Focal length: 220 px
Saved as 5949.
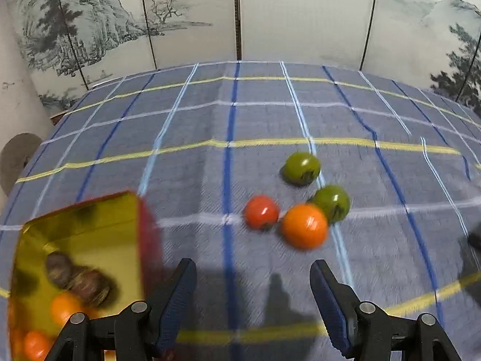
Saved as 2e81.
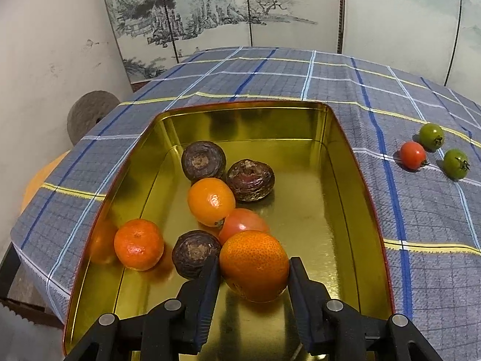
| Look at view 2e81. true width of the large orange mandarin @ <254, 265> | 3.8 centimetres. |
